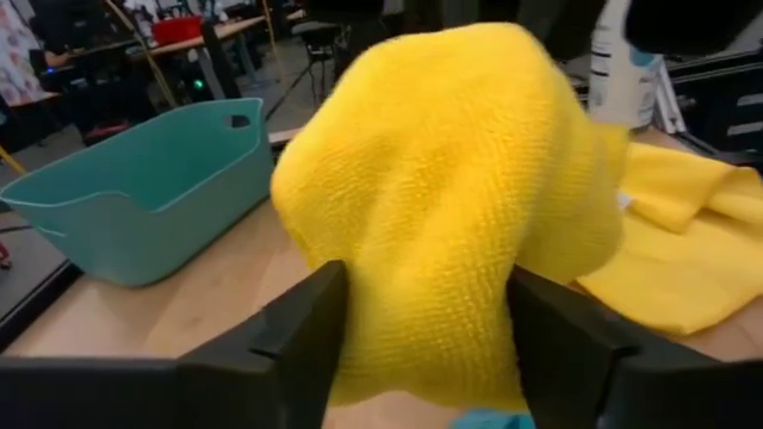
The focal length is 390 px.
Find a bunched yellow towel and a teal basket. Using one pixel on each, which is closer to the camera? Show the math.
Bunched yellow towel: pixel (447, 204), depth ≈ 9.3 cm
Teal basket: pixel (144, 190), depth ≈ 54.6 cm
Depths: 9.3 < 54.6
Closer to the camera: bunched yellow towel
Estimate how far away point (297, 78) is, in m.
4.309
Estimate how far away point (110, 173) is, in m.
0.504
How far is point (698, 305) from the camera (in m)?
0.255
